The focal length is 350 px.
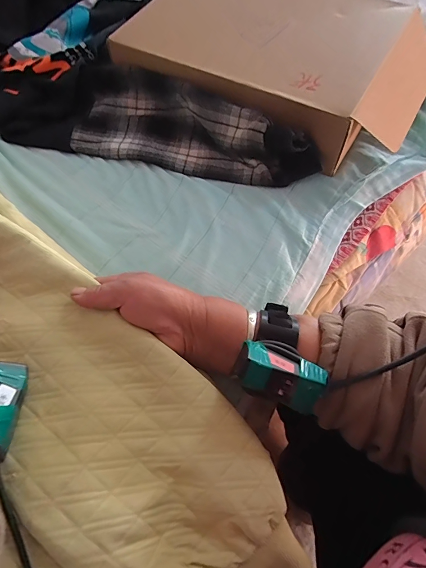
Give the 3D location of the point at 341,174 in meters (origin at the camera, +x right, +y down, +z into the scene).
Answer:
(0.167, -0.142, 0.454)

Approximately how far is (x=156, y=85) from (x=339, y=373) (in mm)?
432

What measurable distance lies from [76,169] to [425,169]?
463 mm

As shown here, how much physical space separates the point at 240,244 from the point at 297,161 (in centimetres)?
13.2

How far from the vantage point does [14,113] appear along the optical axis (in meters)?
0.491

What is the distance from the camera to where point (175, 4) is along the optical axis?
51.5 centimetres

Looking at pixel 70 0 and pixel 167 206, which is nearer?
pixel 167 206

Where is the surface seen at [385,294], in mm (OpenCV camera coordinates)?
(451, 26, 919)

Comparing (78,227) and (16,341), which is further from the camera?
(78,227)

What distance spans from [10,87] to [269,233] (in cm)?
42.5

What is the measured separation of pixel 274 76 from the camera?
0.418 meters

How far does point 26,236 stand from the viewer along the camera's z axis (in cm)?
34.0

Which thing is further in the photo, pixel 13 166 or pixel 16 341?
pixel 13 166

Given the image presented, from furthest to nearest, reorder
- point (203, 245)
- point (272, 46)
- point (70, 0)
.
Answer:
point (70, 0) > point (272, 46) > point (203, 245)

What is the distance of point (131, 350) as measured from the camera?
11.94 inches

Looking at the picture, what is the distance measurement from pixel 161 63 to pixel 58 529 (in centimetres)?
50.7

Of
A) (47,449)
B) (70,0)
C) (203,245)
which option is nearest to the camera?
(47,449)

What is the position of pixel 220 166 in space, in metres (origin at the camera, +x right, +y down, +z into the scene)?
(0.009, -0.156, 0.463)

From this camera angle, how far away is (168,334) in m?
0.304

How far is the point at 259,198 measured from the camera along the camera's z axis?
43.9 centimetres

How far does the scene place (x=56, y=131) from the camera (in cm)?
48.9

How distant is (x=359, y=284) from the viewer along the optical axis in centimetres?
42.7

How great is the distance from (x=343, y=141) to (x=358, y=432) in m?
0.315
